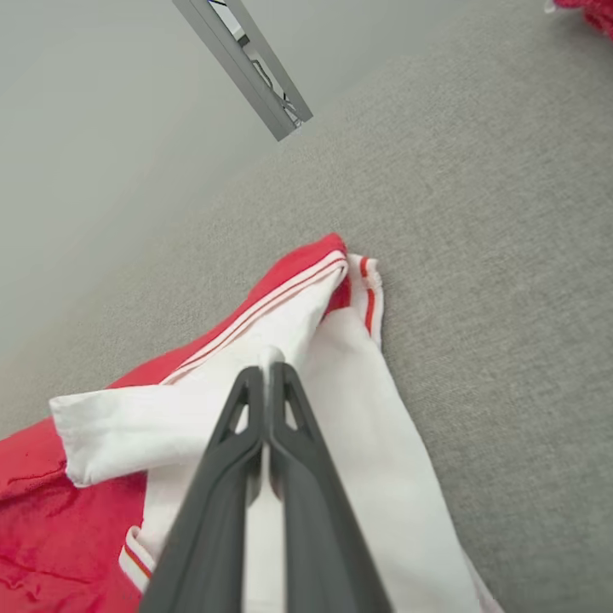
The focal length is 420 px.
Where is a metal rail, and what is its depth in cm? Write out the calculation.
Pixel: (244, 63)
Edge pixels: (226, 71), (266, 40)
Span in pixels = √((266 − 226)² + (71 − 40)²) = 51 px
Real span ≈ 6.9 cm
Depth = focal length × real span ÷ span in pixels = 420 × 6.9 ÷ 51 = 56.8 cm
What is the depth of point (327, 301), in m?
0.171
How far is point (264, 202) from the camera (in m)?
0.320
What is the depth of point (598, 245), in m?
0.142
